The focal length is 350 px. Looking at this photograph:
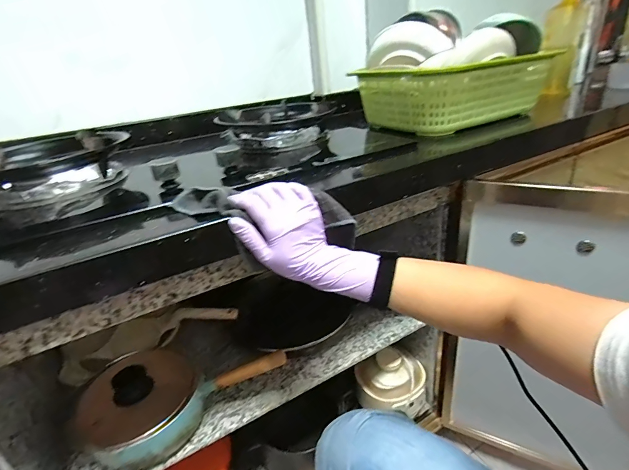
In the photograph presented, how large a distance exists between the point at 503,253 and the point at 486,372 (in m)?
0.321

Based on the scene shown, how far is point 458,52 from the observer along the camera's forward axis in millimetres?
723

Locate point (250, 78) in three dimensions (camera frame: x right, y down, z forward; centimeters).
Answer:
(-17.3, -42.6, 96.1)

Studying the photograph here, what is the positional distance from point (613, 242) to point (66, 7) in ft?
3.881

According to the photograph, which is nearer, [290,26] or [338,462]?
[338,462]

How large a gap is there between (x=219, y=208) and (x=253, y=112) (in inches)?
16.34

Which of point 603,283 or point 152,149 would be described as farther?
point 152,149

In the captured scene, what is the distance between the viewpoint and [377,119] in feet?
2.557

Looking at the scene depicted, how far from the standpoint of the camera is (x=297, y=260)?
1.370 feet

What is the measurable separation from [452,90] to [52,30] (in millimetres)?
873

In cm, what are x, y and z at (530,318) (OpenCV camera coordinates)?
(20.0, 7.7, 32.2)

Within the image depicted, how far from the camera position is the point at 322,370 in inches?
28.65

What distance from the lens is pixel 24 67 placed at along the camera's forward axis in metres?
0.788

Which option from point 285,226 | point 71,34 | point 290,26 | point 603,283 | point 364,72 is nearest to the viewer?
point 285,226

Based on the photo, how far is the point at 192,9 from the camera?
878 mm

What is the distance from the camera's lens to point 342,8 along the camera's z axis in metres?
1.067

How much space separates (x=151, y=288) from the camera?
457 millimetres

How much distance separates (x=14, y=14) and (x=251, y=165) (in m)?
0.616

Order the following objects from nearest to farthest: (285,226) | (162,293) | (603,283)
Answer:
(285,226)
(162,293)
(603,283)

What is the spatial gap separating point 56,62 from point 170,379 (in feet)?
2.489

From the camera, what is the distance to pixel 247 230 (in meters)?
0.403

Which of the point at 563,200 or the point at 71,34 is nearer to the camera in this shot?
the point at 563,200

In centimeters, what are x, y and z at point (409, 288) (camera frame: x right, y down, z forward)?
(10.6, 6.0, 39.3)
